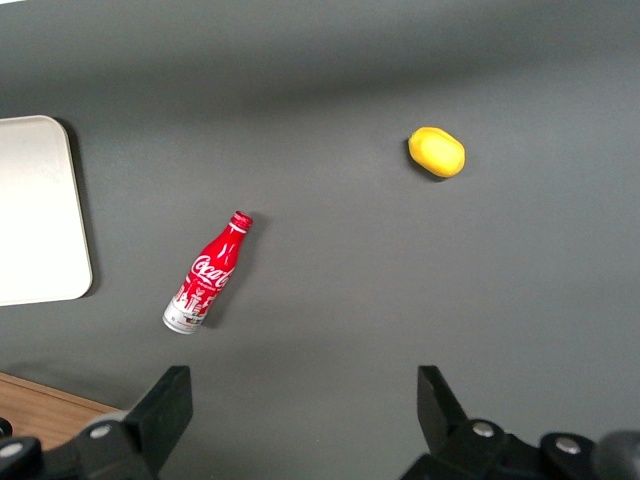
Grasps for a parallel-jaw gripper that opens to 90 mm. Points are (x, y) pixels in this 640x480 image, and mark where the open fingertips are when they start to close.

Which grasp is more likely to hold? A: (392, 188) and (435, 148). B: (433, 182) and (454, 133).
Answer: B

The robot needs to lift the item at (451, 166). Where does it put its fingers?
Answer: [[418, 174], [449, 131]]

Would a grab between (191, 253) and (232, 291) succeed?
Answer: Yes

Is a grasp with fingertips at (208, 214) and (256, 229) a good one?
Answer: No

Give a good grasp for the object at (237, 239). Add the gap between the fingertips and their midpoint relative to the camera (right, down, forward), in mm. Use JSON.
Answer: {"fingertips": [[191, 257], [234, 284]], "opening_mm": 72, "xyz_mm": [-162, 44, 560]}

